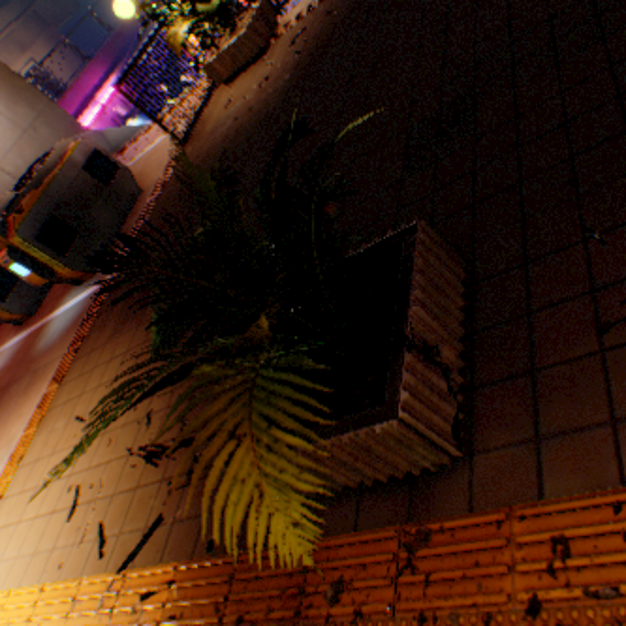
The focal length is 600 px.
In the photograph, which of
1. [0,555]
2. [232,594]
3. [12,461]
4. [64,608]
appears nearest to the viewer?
[232,594]

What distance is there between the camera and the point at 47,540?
474 cm

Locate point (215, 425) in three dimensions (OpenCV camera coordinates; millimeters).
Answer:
(-294, 346, 1973)

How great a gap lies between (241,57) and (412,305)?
7.53 meters

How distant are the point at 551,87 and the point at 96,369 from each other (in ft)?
15.8

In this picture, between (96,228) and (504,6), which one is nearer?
(504,6)

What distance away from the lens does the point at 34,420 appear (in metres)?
6.53

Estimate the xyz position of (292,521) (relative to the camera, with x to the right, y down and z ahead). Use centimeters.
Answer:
(-5, 62, 189)

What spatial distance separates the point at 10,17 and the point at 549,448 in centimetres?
5685

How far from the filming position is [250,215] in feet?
18.2

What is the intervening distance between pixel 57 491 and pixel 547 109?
4.59 metres

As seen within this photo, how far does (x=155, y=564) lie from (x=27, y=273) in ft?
18.0

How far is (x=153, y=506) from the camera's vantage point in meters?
3.93

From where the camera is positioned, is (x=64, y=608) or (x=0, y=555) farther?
(x=0, y=555)

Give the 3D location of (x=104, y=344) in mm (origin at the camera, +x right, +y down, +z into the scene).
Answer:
(-2054, 289, 6381)

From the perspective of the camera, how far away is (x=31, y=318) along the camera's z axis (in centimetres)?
943

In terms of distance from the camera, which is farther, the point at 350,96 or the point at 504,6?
the point at 350,96

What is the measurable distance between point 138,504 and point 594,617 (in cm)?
303

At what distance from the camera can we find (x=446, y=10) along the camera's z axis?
5.01 metres

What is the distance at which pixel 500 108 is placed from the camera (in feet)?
11.7

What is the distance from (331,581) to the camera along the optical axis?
255cm

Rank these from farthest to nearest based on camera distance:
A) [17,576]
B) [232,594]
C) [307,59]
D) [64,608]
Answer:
[307,59] → [17,576] → [64,608] → [232,594]

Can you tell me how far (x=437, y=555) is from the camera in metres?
2.25
